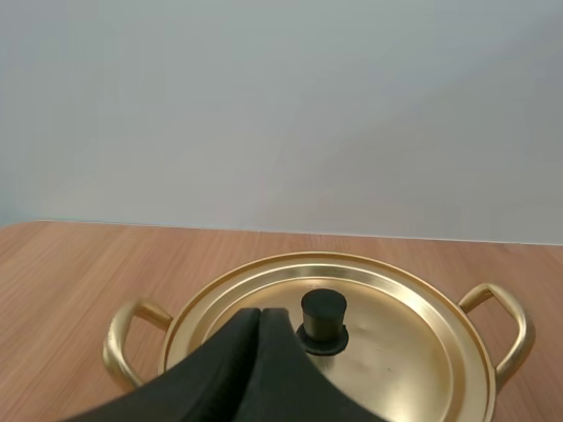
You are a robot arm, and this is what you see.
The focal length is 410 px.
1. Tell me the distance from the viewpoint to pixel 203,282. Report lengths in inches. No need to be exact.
about 15 in
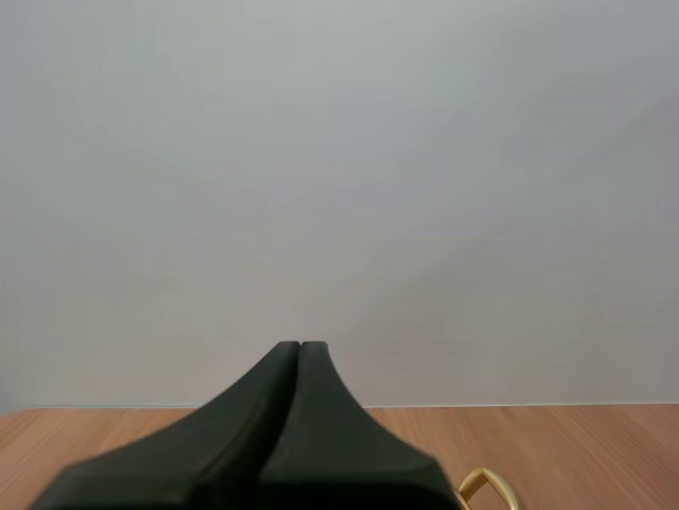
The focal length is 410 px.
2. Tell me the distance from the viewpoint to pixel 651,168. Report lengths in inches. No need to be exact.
about 16 in
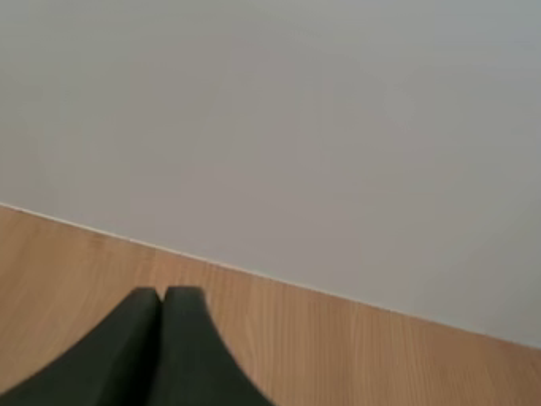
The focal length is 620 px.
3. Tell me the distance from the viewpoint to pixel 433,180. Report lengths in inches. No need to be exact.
about 18 in
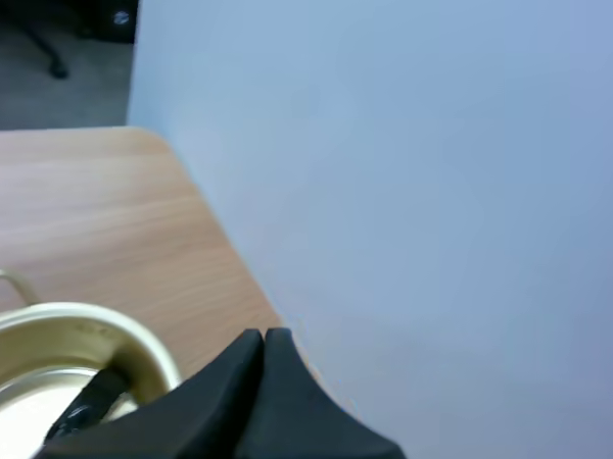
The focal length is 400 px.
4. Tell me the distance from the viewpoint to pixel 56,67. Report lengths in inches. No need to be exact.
about 60 in
